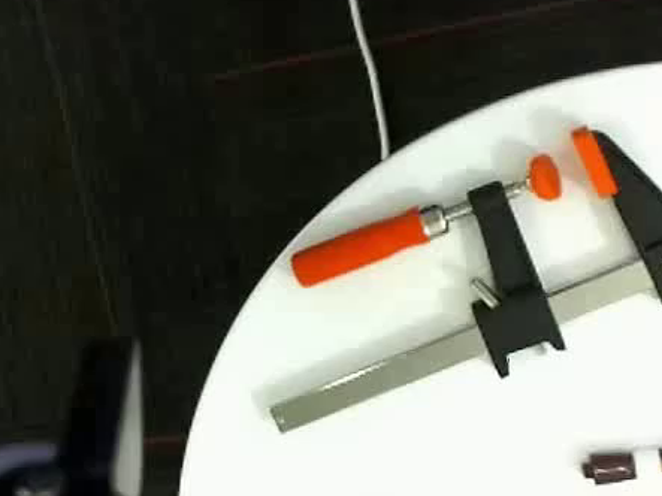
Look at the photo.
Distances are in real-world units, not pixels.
Between point (274, 435) and point (0, 354), what's the distance? Answer in a sentence. Answer: As the crow flies, point (274, 435) to point (0, 354) is 2.9 feet.
Between point (168, 220) and point (175, 329), what's the distance? Answer in a sentence. Answer: As the crow flies, point (168, 220) to point (175, 329) is 0.5 feet.
Between point (613, 336) and point (102, 203), what's the distance? Answer in a sentence. Answer: As the crow flies, point (613, 336) to point (102, 203) is 2.9 feet.
Please tell me the depth of point (274, 435) as seen from the camera. Answer in a sentence. Answer: The distance from the camera to point (274, 435) is 2.2 feet.
From the camera's viewpoint, is point (175, 329) closer in than point (613, 336)? Answer: Nope.
For this image, determine the depth of point (462, 17). Answer in a sentence. Answer: Along the camera's viewing axis, point (462, 17) is 4.2 feet out.
Along the viewing direction, how far away is point (168, 220)? Answer in a sentence. Answer: Point (168, 220) lies at roughly 4.5 feet from the camera.
How far does the camera sit from point (102, 203)? Answer in a sentence. Answer: The estimated depth of point (102, 203) from the camera is 4.6 feet.
